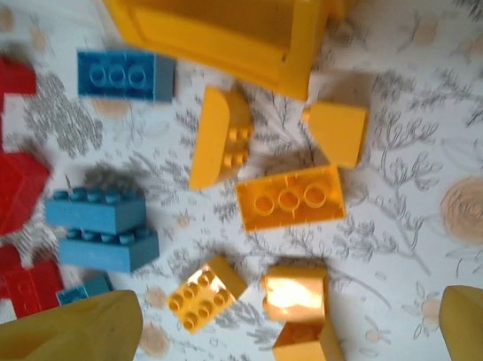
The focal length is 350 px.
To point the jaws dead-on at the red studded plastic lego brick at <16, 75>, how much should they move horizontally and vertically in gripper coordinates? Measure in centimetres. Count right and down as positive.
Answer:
[-20, -3]
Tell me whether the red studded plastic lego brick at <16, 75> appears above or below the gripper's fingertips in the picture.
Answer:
above
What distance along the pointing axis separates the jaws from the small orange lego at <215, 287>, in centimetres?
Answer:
11
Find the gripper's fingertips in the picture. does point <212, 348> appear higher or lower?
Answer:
lower
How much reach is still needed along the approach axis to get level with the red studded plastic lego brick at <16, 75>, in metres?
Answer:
0.20
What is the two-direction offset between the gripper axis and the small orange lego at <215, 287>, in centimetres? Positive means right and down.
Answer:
[-5, 9]
